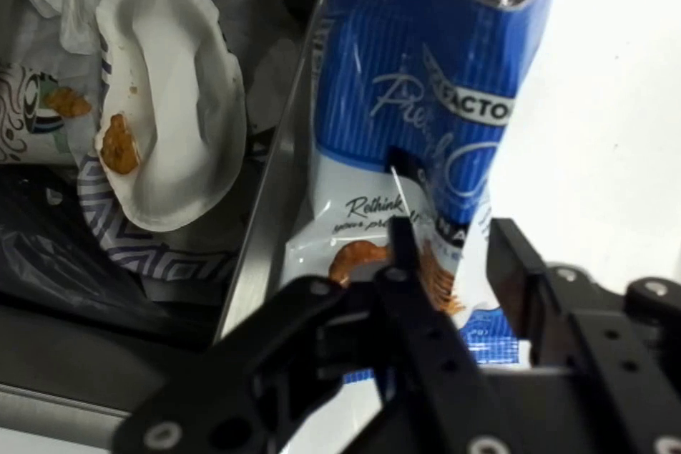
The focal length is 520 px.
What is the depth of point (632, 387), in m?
0.08
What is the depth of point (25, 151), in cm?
39.0
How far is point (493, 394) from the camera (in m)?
0.08
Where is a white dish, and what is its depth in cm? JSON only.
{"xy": [171, 69], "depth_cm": 32.7}
